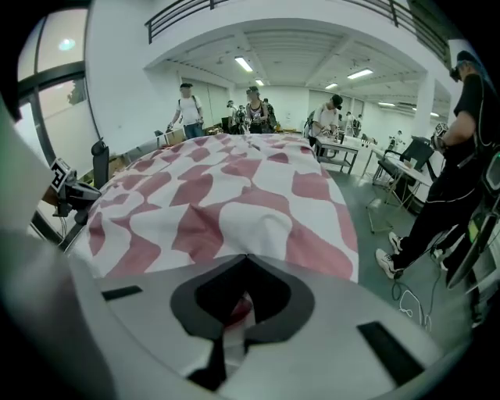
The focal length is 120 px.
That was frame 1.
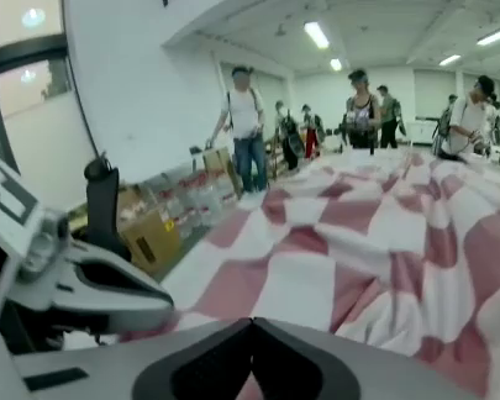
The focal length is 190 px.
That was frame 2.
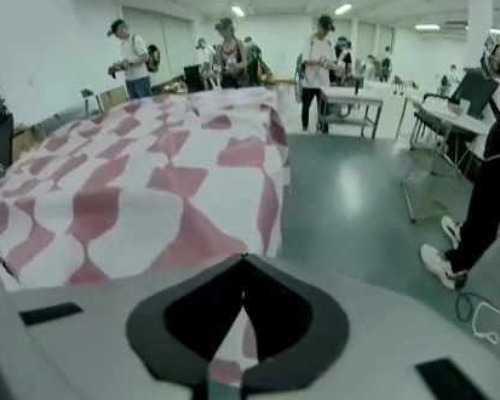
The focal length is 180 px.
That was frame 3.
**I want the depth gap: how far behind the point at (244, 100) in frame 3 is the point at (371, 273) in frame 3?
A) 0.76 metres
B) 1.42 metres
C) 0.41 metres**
C

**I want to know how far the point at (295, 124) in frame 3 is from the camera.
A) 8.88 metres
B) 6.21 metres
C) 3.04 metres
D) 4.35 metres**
C

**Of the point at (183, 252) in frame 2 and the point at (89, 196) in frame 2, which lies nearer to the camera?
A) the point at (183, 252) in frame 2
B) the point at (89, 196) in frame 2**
B

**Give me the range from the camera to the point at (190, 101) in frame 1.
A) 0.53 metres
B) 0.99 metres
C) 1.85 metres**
C

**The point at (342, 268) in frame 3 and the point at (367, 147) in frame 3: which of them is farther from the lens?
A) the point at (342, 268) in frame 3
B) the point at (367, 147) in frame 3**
B

